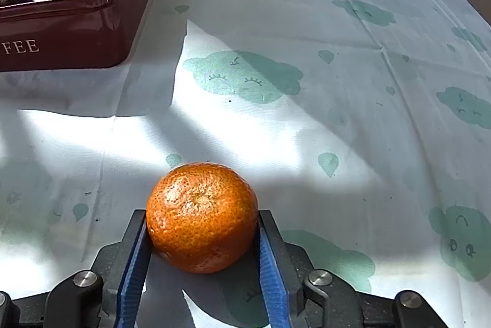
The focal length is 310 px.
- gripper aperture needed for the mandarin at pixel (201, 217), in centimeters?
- about 3.9 cm
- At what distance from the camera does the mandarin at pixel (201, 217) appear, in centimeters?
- about 9.9 cm
